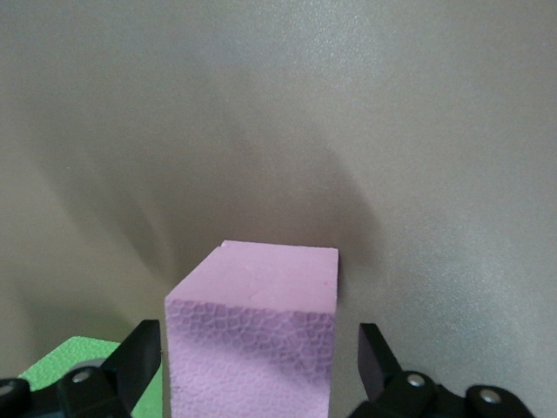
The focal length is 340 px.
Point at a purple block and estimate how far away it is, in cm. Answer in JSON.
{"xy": [250, 315], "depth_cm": 11.4}
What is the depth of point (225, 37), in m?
0.158
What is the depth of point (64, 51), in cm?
17.2
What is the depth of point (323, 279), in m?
0.134
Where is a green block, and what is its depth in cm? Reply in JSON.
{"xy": [80, 348], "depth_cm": 20.0}
